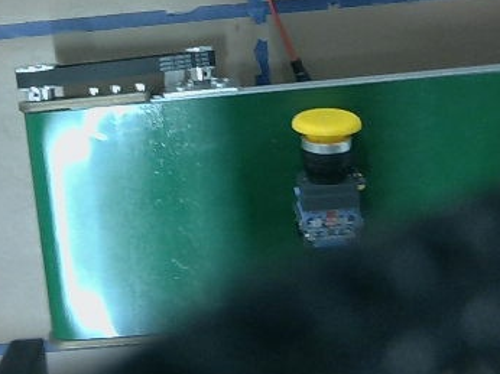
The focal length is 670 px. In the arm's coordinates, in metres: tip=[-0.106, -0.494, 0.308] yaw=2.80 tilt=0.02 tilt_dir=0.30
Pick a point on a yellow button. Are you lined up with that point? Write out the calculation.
Yellow button: at (324, 124)
Going straight down, the gripper lands at: (222, 151)
Gap right in the image ≈ 0.058 m
Gap up in the image ≈ 0.018 m
Image right, in the arm's axes = (cos(yaw), sin(yaw)) = (cos(2.80), sin(2.80)) = (-0.942, 0.335)
Image up, in the arm's axes = (-sin(yaw), cos(yaw)) = (-0.335, -0.942)
Move = gap right · image right + gap up · image up = 0.058 · (-0.942, 0.335) + 0.018 · (-0.335, -0.942) = (-0.061, 0.002) m
Goal = tip + move = (-0.106, -0.494) + (-0.061, 0.002) = (-0.167, -0.492) m
Length of the move = √((-0.061)² + 0.002²) = 0.061 m
Lined up (within 0.02 m)? 0.061 ≥ 0.02, so no
